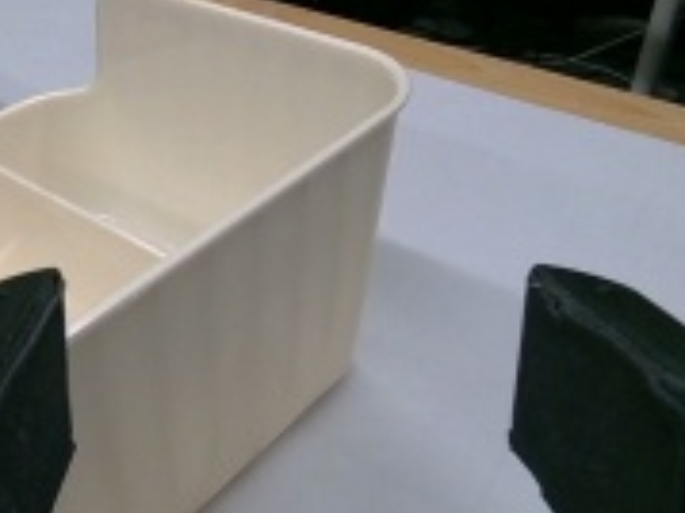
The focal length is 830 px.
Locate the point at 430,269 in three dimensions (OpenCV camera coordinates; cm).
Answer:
(2.9, 0.5, 29.6)

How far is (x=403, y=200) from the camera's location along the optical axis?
327 millimetres

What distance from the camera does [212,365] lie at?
0.563ft

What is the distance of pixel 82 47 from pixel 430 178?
21.0cm

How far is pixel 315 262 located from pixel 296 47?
0.217 feet

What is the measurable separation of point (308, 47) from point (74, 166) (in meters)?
0.111

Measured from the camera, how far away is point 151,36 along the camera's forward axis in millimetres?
252

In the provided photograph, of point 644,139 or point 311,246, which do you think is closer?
point 311,246

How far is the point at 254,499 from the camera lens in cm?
21.5

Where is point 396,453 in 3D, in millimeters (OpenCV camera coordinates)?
(14, 54, 232)

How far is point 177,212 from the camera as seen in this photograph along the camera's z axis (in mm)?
282

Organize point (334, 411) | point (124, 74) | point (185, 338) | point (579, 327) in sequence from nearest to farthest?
point (579, 327)
point (185, 338)
point (334, 411)
point (124, 74)

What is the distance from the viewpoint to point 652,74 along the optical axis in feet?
5.451

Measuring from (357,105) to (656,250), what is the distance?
144 mm

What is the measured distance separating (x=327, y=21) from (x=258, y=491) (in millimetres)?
356

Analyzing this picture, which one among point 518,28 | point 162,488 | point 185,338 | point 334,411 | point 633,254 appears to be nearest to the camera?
point 185,338

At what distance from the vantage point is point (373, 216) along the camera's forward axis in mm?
209

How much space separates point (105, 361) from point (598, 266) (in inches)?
8.22

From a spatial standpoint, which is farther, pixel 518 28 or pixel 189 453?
pixel 518 28

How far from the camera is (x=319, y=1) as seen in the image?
180.3cm

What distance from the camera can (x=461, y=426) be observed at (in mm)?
241

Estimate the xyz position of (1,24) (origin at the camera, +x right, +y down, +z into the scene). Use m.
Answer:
(-0.193, -0.132, 0.451)

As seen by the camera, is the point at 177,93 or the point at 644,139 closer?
the point at 177,93
